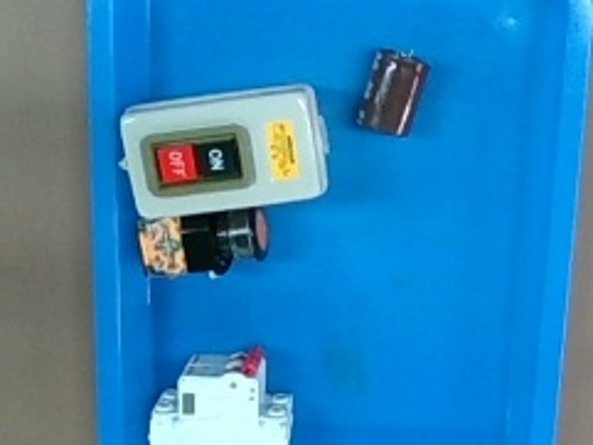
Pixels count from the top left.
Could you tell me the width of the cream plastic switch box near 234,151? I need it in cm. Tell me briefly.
Looks like 5.9 cm.
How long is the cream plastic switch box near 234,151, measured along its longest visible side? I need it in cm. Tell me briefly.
Roughly 10.4 cm at its longest.
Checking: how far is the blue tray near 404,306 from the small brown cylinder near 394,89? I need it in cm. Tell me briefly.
It comes to 13.2 cm.
